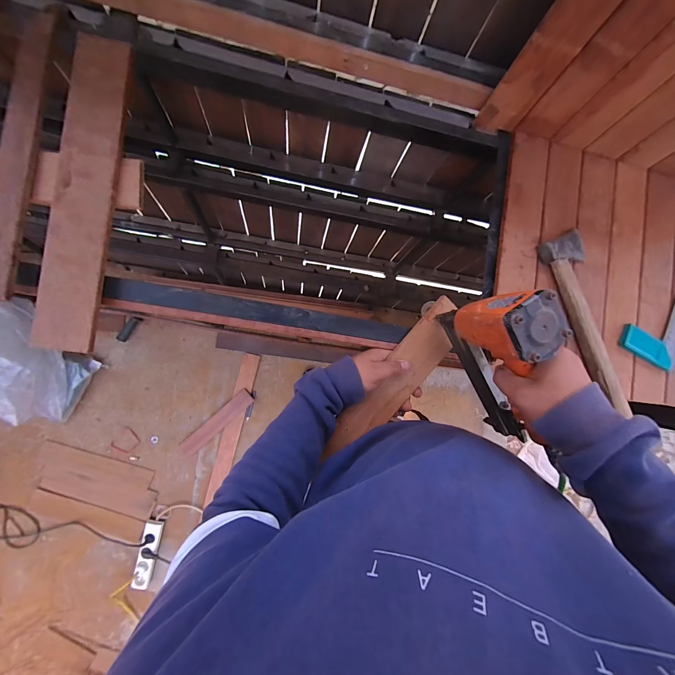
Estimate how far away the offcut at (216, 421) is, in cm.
119.8
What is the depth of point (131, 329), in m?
1.16
